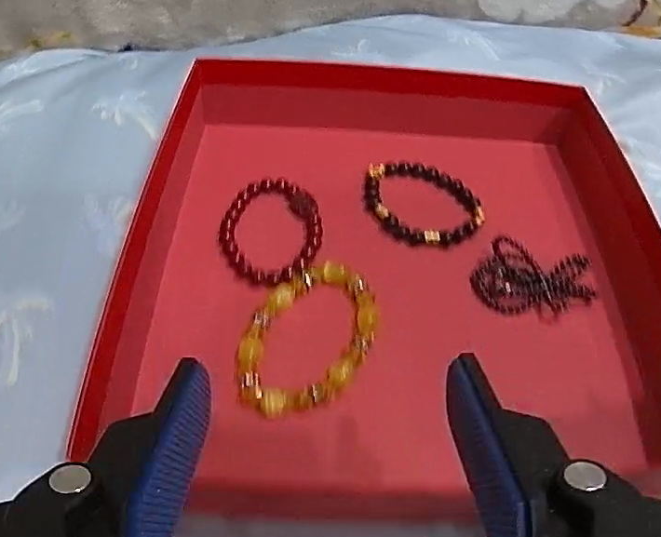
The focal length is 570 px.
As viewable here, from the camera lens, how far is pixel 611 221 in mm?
287

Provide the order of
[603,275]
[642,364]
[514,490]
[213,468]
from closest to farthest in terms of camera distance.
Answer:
[514,490] → [213,468] → [642,364] → [603,275]

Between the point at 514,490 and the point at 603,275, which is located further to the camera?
the point at 603,275

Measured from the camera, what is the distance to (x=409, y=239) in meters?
0.297

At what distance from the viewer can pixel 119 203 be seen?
0.295 meters

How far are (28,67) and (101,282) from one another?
22.9cm

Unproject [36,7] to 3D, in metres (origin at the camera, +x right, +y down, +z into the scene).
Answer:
(-0.238, -0.205, 0.383)

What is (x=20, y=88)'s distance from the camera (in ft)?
1.140

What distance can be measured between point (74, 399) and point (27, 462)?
0.115 ft

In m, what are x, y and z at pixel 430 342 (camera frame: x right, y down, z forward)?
(0.046, 0.034, 0.259)

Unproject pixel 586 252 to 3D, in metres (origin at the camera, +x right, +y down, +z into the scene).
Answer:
(0.142, -0.007, 0.297)

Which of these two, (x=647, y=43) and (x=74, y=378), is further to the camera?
(x=647, y=43)

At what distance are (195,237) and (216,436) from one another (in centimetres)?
11.0

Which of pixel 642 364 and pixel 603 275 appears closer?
pixel 642 364

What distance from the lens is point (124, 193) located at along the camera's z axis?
30.0 centimetres

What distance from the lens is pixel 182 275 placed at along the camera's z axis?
0.900 ft

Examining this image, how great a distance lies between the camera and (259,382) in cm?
23.9

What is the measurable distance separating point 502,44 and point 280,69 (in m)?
0.181

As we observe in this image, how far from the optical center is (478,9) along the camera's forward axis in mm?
444

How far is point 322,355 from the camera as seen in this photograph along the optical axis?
0.251 metres

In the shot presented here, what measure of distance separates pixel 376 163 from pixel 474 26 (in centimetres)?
17.9

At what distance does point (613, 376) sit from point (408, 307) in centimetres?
10.6

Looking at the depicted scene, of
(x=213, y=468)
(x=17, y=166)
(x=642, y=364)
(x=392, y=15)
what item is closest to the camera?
(x=213, y=468)
